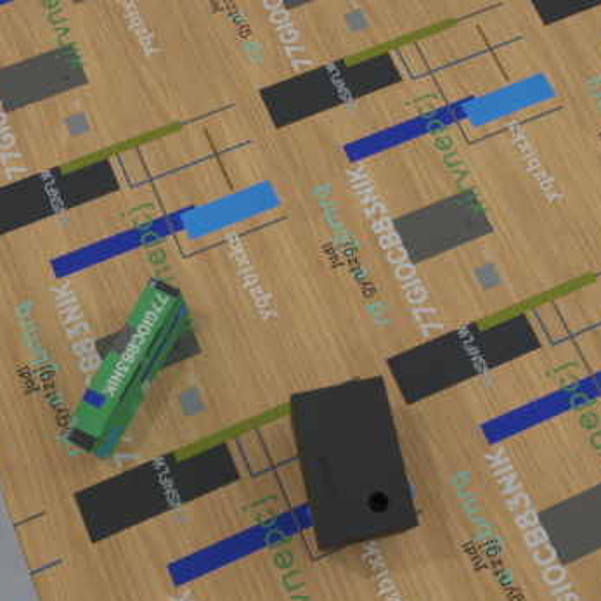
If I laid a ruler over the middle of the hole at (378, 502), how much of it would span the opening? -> 11 millimeters
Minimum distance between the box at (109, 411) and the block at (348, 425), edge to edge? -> 90 millimeters
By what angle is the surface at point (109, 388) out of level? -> 1°
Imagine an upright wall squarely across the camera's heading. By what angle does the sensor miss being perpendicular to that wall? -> 17°
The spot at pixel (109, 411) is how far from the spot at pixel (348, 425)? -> 140 millimeters
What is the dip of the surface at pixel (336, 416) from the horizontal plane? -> 0°
